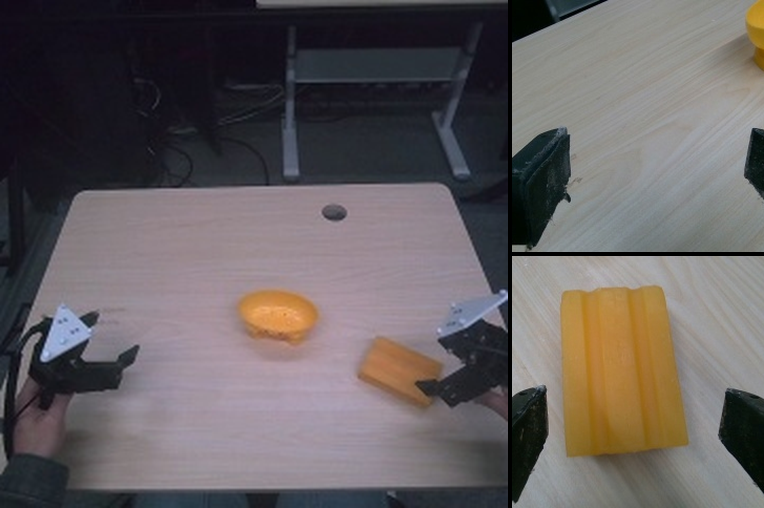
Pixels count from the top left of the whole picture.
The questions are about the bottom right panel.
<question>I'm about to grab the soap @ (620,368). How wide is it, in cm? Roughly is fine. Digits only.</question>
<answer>7</answer>
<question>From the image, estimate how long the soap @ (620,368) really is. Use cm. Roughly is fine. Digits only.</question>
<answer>11</answer>
